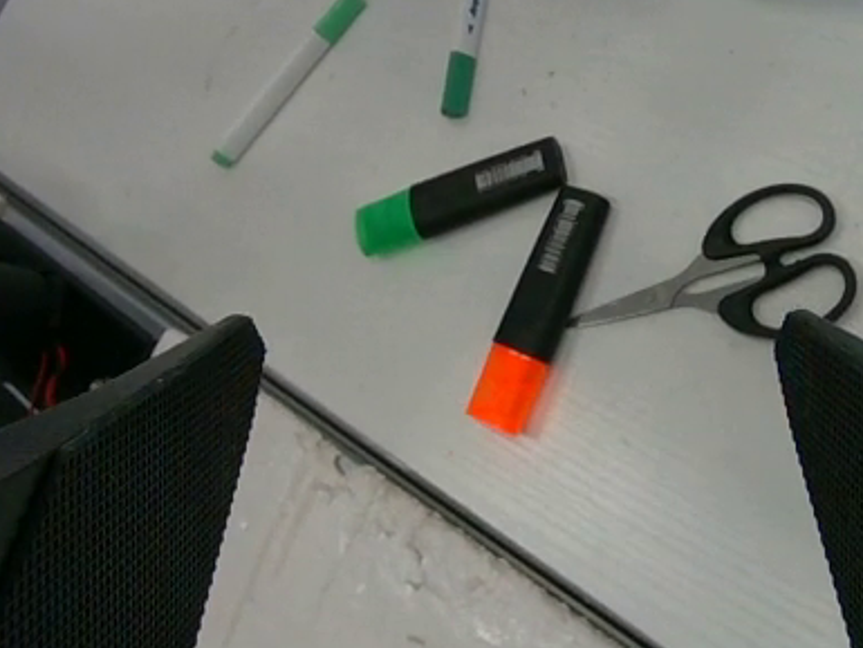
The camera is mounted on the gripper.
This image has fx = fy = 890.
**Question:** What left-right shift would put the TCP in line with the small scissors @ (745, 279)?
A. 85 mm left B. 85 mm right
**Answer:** B.

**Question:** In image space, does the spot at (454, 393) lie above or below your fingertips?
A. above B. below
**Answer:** B.

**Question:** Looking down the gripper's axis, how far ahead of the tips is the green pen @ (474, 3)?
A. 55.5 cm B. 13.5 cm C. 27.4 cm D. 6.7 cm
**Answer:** C.

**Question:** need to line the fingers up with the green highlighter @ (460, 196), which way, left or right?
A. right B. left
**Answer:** B.

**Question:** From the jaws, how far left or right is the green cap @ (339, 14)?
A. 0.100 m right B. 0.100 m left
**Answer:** B.

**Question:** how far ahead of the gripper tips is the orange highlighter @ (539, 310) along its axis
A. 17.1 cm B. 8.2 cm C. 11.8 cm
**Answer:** C.

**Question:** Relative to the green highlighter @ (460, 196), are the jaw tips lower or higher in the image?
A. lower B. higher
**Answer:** A.

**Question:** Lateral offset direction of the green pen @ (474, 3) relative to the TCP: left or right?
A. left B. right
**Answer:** A.

